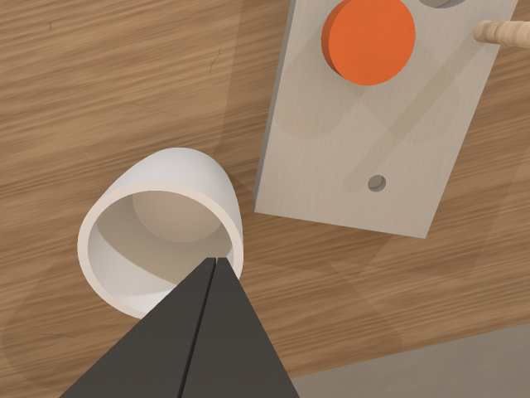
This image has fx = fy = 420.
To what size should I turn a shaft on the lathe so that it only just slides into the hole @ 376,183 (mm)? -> about 11 mm
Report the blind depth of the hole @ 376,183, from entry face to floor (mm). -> about 7 mm
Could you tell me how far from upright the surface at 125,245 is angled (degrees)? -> about 5°
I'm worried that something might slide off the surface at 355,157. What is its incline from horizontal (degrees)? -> about 0°
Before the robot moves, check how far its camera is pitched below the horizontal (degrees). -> about 66°
